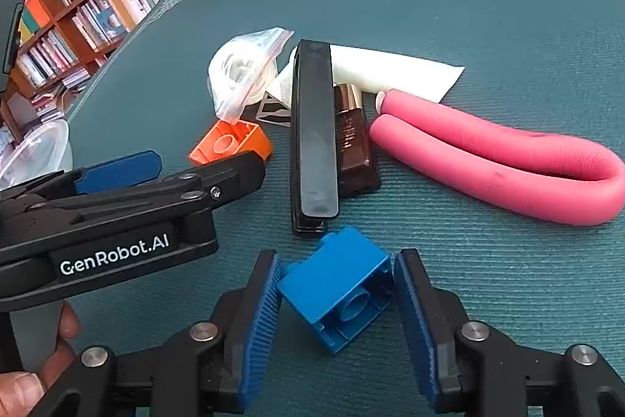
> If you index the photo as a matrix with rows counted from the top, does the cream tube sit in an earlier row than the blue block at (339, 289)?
Yes.
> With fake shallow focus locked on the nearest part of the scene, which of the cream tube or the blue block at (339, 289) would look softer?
The cream tube.
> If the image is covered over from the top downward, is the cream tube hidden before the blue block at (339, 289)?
Yes.
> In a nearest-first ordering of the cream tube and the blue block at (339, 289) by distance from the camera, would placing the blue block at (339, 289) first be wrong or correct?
Correct.
